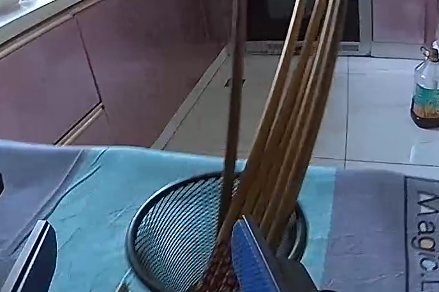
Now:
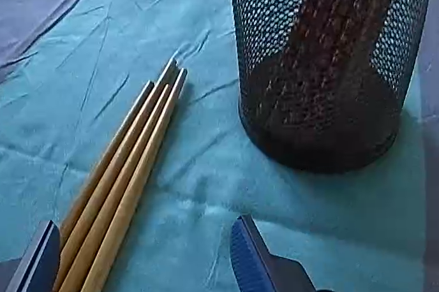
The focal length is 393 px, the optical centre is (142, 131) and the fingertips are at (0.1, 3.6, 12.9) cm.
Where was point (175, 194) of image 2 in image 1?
out of view
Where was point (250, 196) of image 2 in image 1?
out of view
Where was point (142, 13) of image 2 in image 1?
[107, 226]
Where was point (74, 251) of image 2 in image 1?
out of view
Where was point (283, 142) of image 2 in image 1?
out of view
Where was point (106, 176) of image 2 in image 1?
out of view
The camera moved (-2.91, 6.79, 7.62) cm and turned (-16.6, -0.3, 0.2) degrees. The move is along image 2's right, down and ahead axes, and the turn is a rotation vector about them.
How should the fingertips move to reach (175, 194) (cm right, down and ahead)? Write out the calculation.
In image 1: out of view, so can't triangulate
Depth by eye ~ 16.4 cm
Right of the camera = (x - centre x) * depth / focal length = (175 - 142) * 16.4 / 393 = 1.4 cm
Down from the camera = (y - centre y) * depth / focal length = (194 - 131) * 16.4 / 393 = 2.6 cm
From the fingertips = (right, down, depth) - fingertips = (1.4, 2.6, 16.4) - (0.1, 3.6, 12.9) = (1.3, -1.0, 3.5) cm
Between the fingers? no
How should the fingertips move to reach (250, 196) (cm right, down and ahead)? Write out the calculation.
In image 1: out of view, so can't triangulate
Depth by eye ~ 15.5 cm
Right of the camera ~ 4.4 cm
Down from the camera ~ 2.7 cm
From the fingertips = (right, down, depth) - fingertips = (4.4, 2.7, 15.5) - (0.1, 3.6, 12.9) = (4.3, -0.9, 2.6) cm
Between the fingers? no
